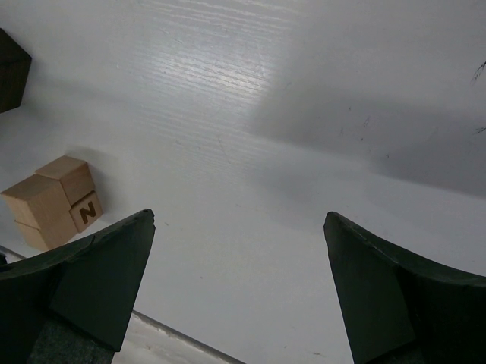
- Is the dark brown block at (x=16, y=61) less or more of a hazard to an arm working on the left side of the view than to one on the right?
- More
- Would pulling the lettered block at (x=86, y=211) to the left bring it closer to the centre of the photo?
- No
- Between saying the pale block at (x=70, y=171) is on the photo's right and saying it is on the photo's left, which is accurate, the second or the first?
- The second
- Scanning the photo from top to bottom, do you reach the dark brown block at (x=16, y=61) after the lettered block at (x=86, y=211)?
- No
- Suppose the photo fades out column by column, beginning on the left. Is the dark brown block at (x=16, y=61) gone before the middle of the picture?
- Yes
